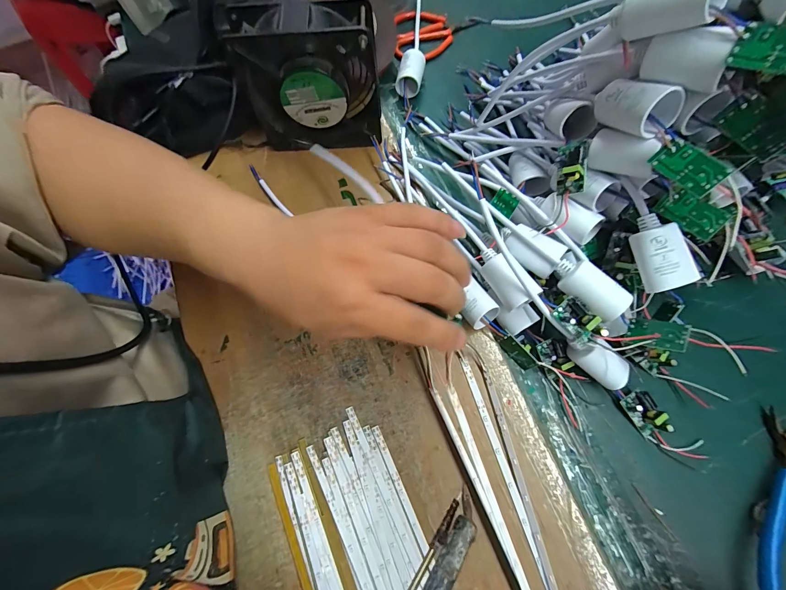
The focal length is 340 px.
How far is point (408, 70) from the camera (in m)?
0.366
